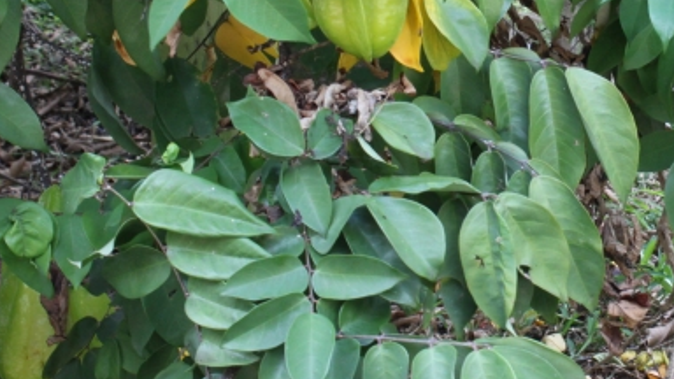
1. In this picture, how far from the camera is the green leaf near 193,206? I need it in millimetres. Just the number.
948
